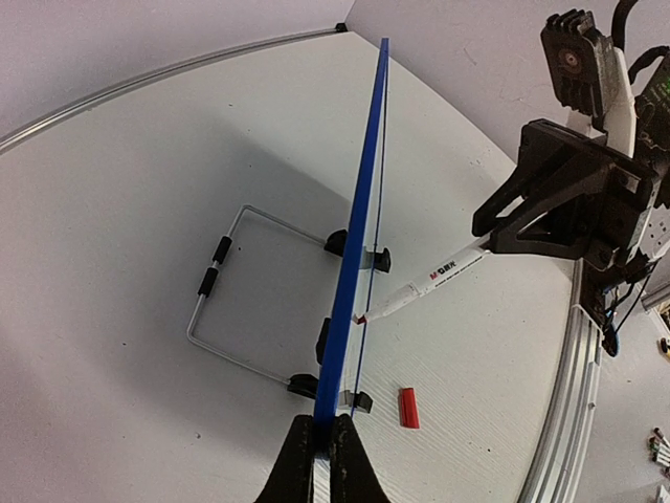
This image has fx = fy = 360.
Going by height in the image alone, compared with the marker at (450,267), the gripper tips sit lower.
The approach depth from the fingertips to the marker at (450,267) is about 92 millimetres.
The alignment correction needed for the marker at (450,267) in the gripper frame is 63 millimetres to the right and 1 millimetre up.
